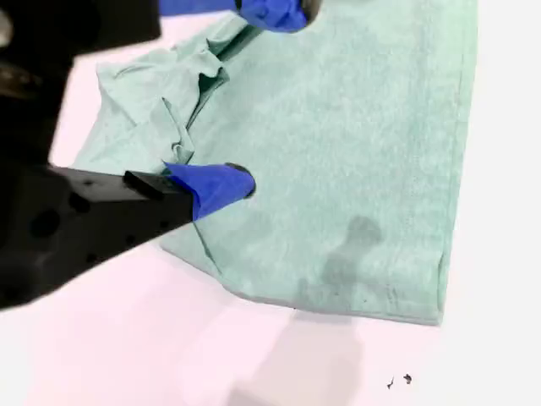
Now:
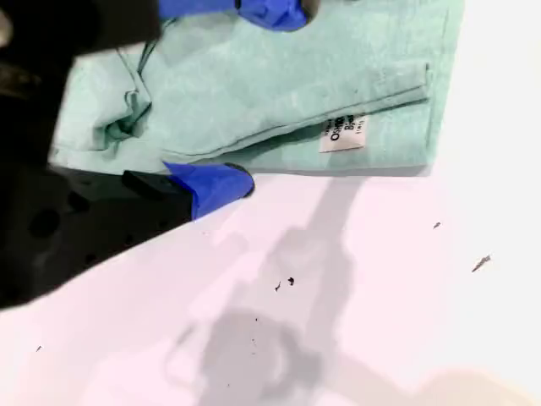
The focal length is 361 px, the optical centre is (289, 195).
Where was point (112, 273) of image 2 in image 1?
[192, 322]
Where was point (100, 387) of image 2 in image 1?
out of view
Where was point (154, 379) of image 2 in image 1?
out of view
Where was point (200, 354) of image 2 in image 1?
out of view
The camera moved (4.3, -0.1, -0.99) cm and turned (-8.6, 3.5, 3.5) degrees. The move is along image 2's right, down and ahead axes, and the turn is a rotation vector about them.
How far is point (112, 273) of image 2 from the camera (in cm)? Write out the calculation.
In image 1: (192, 322)
Lens distortion: too large to triangulate
Depth ≈ 22.0 cm
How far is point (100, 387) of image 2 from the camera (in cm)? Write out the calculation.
In image 1: out of view, so can't triangulate
Depth ≈ 20.4 cm
